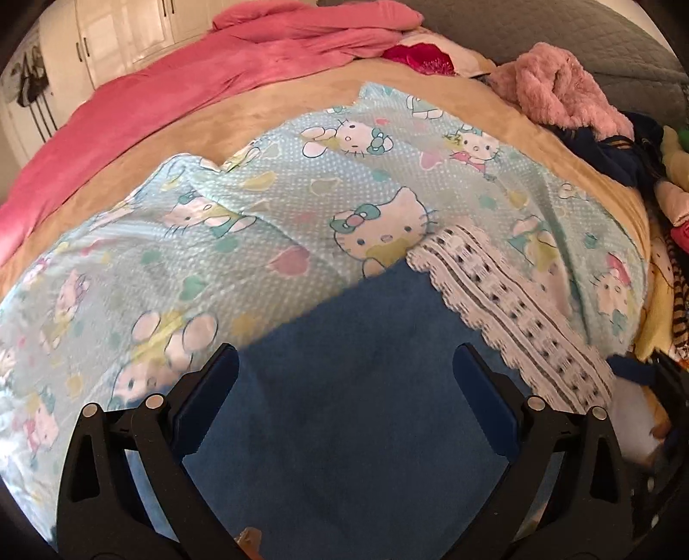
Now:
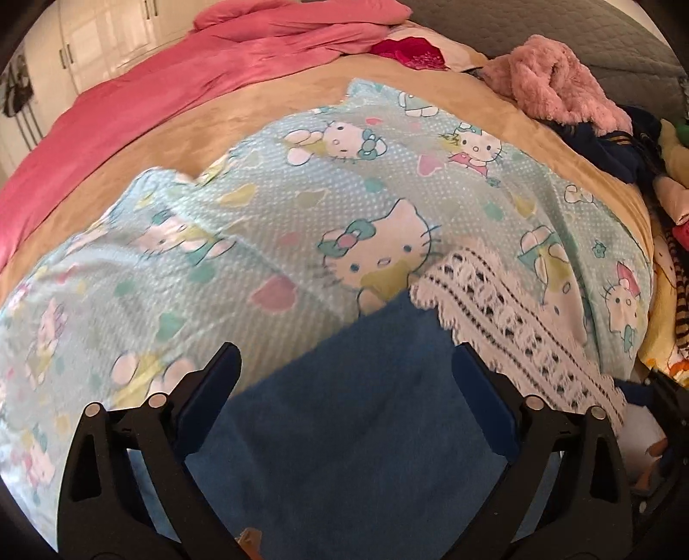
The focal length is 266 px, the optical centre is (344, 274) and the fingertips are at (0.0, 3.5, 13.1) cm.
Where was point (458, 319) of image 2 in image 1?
[449, 283]
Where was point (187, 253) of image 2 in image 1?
[212, 227]
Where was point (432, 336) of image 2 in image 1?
[424, 295]
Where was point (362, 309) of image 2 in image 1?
[366, 274]
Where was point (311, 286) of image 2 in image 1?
[323, 254]
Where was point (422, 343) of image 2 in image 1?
[416, 300]
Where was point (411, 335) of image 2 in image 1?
[407, 294]
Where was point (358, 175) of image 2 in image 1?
[367, 167]
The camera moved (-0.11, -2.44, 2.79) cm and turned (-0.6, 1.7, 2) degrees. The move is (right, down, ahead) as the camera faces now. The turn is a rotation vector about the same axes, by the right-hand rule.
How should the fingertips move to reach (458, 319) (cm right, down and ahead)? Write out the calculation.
In image 1: (449, 283)
Lens distortion: too large to triangulate
Depth by eye ≈ 14.3 cm
Right of the camera ≈ 6.7 cm
Down from the camera ≈ 2.6 cm
Offset = (right, down, depth) − fingertips = (6.7, 2.6, 14.3) − (0.0, 3.5, 13.1) = (6.7, -0.9, 1.2) cm
Would closing now pinch that exact spot? no
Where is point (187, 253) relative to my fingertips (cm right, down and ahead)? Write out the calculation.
In image 1: (212, 227)
Lens distortion: large, but it mostly cancels out here
With the camera's turn undone = (212, 227) rotated by (0.6, -1.7, -2) degrees = (200, 228)
Disparity in y = 228 − 253 = -25 px
Pixels from centre = 228 − 274 = -46 px
Depth = (focal length × move down − pixels from centre × move ahead) / disparity = (266 × (-2.44) − (-46) × 2.79) / (-25) = (-649.04 − (-128.34)) / (-25) = -520.7 / (-25) = 20.8 cm
Right of the camera ≈ -14.0 cm
Down from the camera ≈ -1.9 cm
Offset = (right, down, depth) − fingertips = (-14.0, -1.9, 20.8) − (0.0, 3.5, 13.1) = (-14.0, -5.4, 7.7) cm
Would closing now pinch that exact spot? no
